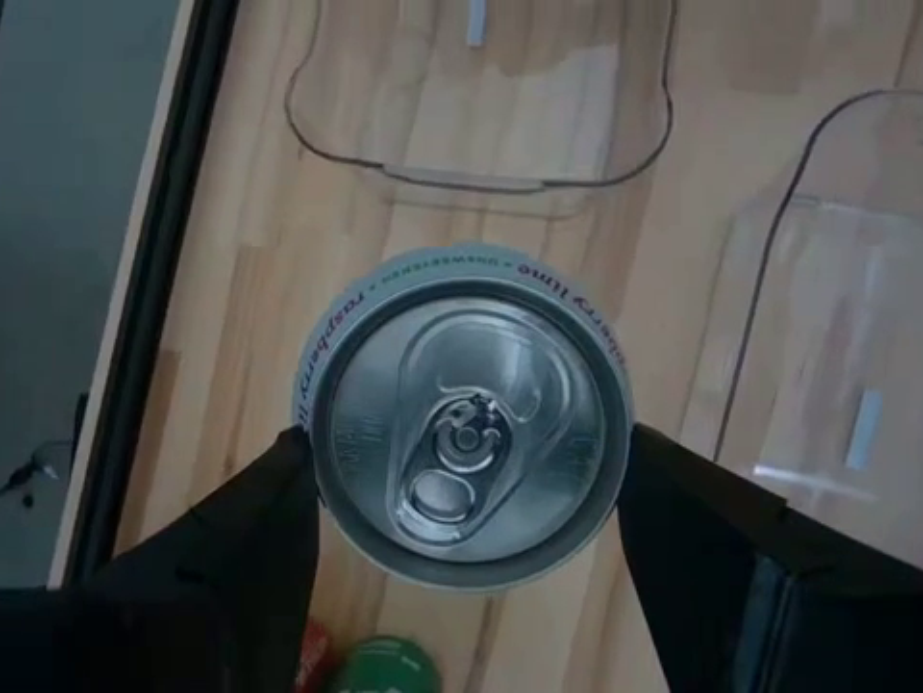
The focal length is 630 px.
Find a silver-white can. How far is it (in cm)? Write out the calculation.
Pixel: (464, 407)
Opposite edges: (413, 253), (524, 579)
Apparent span = √((524 − 413)² + (579 − 253)²) = 344 px
Physical span ≈ 5.8 cm
Distance = focal length × physical span / apparent span = 630 × 5.8 / 344 = 10.6 cm
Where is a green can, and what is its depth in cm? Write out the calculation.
Pixel: (387, 665)
Opposite edges: (343, 665), (433, 665)
Apparent span = 433 − 343 = 90 px
Physical span ≈ 5.1 cm
Distance = focal length × physical span / apparent span = 630 × 5.1 / 90 = 35.7 cm
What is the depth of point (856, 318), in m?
0.337
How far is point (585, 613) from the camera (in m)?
0.358
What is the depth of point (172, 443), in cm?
40.1
